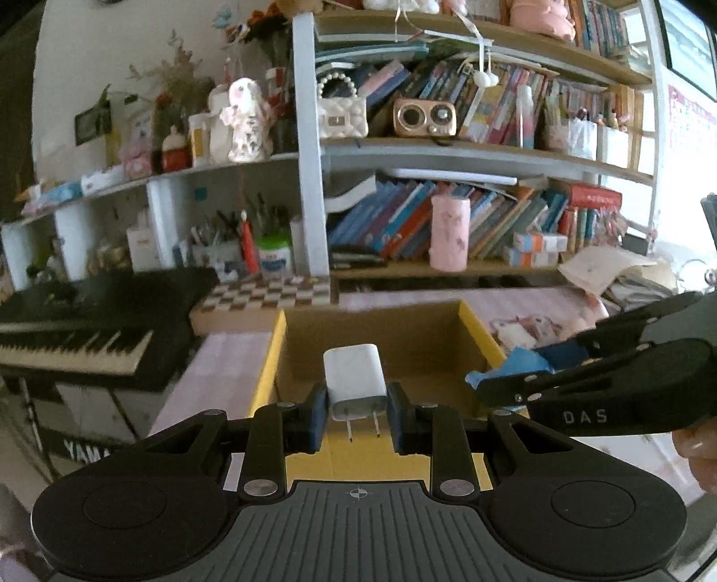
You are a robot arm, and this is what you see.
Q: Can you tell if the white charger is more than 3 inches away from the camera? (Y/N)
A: Y
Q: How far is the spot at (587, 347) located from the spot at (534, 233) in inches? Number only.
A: 27.0
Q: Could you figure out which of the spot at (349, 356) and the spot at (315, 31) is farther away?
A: spot at (315, 31)
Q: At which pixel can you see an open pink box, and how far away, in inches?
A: Not in frame
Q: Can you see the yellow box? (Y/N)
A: Y
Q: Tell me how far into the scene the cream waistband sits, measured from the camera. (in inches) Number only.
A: Not in the image
